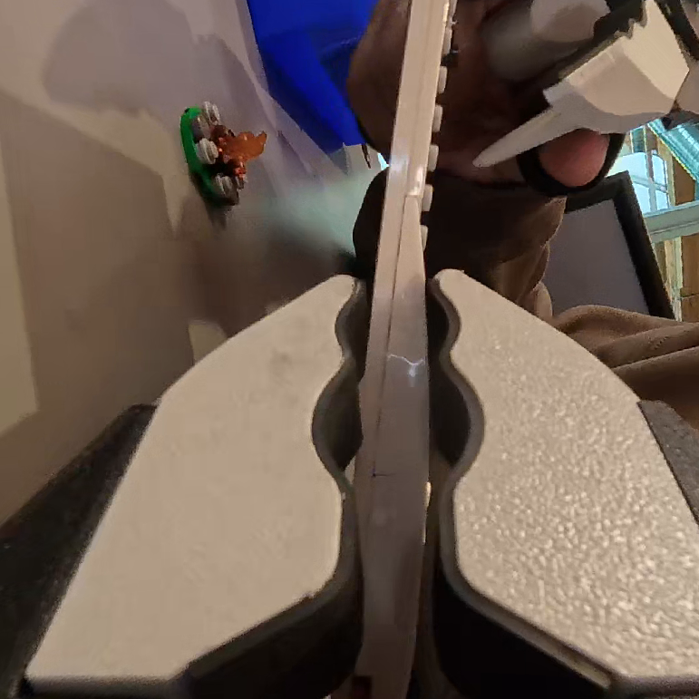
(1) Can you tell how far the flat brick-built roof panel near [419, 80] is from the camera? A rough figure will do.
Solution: The camera sees the flat brick-built roof panel near [419, 80] at a depth of 128 mm.
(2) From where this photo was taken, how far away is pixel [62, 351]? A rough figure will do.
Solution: Measured from the camera, pixel [62, 351] is 142 mm away.
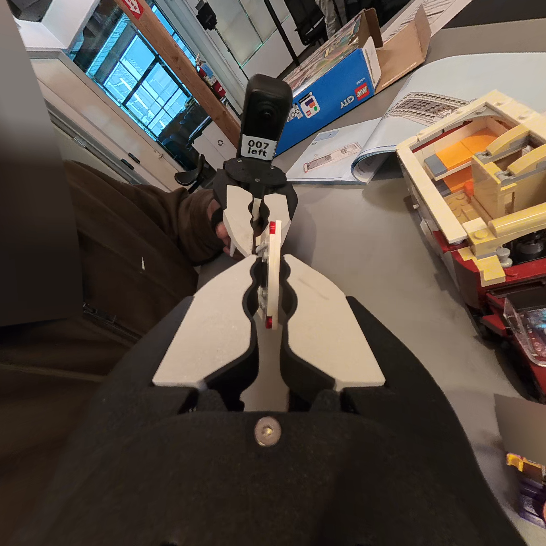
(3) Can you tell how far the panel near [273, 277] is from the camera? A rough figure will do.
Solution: The camera sees the panel near [273, 277] at a depth of 131 mm.
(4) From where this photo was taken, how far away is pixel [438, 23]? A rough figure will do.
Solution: Measured from the camera, pixel [438, 23] is 398 mm away.
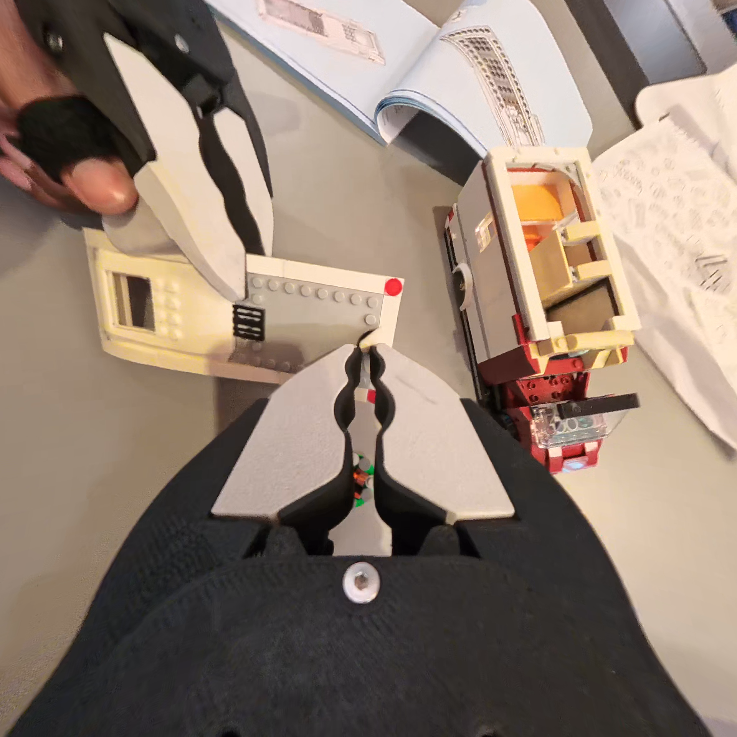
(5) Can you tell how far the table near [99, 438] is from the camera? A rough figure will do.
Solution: The camera sees the table near [99, 438] at a depth of 176 mm.
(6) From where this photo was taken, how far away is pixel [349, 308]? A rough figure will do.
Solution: Measured from the camera, pixel [349, 308] is 146 mm away.
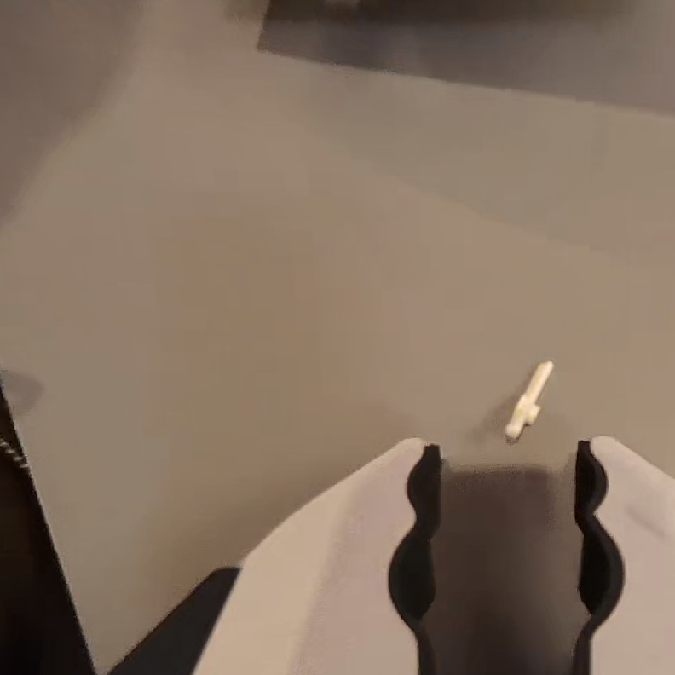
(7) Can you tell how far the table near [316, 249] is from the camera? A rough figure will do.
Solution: The camera sees the table near [316, 249] at a depth of 201 mm.
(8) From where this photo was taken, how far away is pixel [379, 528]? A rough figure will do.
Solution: Measured from the camera, pixel [379, 528] is 99 mm away.
